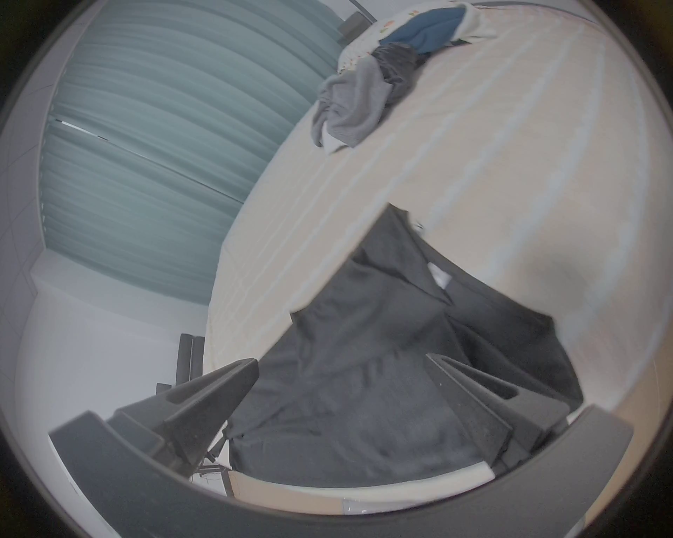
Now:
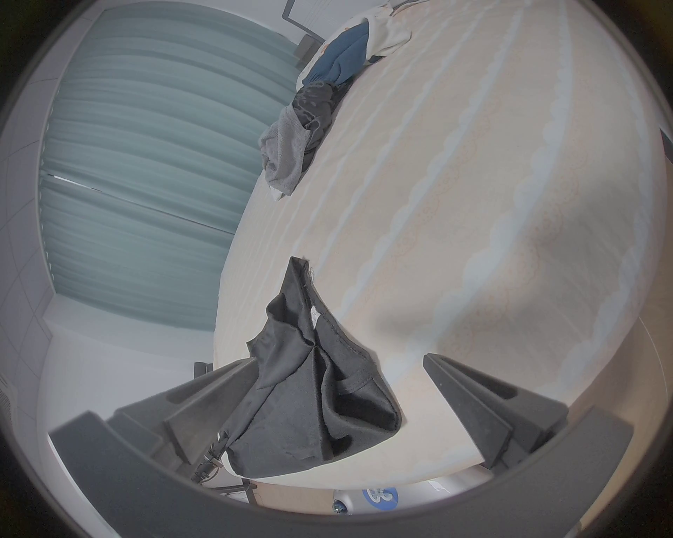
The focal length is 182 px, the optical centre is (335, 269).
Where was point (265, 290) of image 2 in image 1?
[311, 252]
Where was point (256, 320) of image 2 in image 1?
[290, 290]
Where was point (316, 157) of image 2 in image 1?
[395, 113]
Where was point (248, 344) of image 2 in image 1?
[293, 315]
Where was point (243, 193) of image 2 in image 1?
[258, 160]
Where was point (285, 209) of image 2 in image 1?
[346, 161]
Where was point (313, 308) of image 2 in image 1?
[432, 265]
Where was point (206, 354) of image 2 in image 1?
[196, 326]
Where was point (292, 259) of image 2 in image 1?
[390, 206]
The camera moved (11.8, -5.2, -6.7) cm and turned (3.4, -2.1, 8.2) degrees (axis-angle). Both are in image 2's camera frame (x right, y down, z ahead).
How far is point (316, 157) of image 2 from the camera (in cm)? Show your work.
Same point in image 1: (395, 113)
Lens distortion: too large to triangulate
Estimated depth ≈ 34.0 cm
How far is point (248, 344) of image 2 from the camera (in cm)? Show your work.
Same point in image 1: (293, 315)
Lens distortion: too large to triangulate
Estimated depth ≈ 29.4 cm
